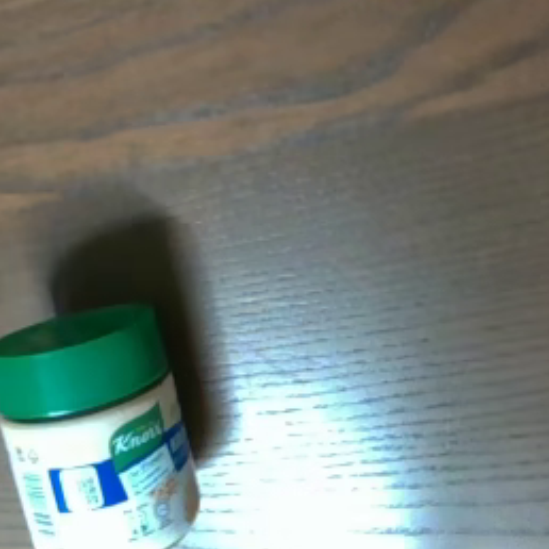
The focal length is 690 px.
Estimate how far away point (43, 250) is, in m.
0.293
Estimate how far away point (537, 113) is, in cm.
23.1
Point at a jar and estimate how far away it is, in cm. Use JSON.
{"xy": [79, 373], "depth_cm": 23.1}
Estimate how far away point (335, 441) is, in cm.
27.4
